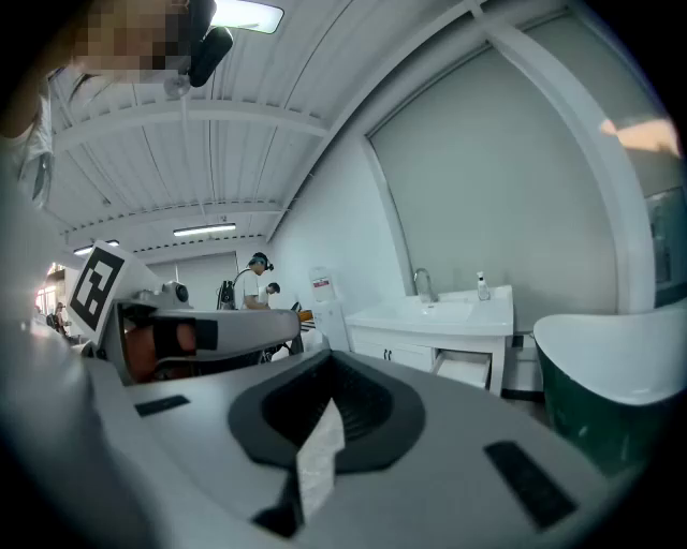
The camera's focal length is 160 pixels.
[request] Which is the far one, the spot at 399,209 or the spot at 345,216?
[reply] The spot at 345,216.
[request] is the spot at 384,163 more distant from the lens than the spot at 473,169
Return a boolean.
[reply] True
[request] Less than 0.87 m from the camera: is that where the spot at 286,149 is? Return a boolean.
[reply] False
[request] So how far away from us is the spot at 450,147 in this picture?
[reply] 0.89 m.
